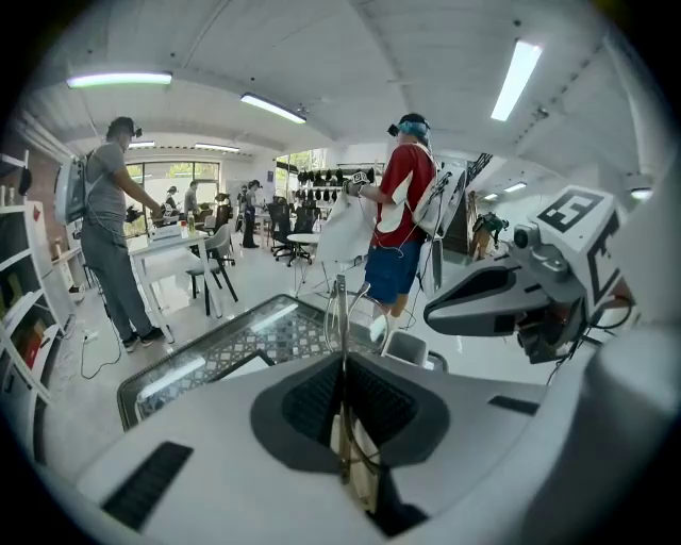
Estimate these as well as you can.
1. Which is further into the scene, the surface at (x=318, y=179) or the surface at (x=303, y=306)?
The surface at (x=318, y=179), by depth.
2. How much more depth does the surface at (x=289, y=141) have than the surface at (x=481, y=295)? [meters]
About 3.25m.
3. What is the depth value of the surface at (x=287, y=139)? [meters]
I'd say 3.31m.
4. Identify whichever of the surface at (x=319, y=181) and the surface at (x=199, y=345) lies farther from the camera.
The surface at (x=319, y=181) is the farther one.
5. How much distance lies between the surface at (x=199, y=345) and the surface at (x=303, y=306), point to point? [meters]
They're about 0.36m apart.
